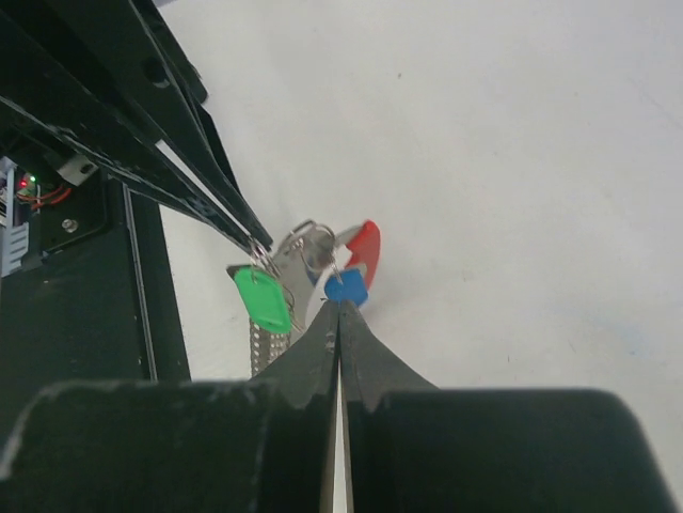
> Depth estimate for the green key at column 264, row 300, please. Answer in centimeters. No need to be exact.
About 19 cm
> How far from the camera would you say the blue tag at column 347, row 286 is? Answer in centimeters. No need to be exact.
About 22 cm
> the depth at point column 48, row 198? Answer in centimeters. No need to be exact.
About 42 cm
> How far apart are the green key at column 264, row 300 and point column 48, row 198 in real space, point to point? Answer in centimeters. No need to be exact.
About 36 cm
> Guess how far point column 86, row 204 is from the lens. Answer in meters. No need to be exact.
About 0.41 m
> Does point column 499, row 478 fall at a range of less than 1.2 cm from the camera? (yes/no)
No
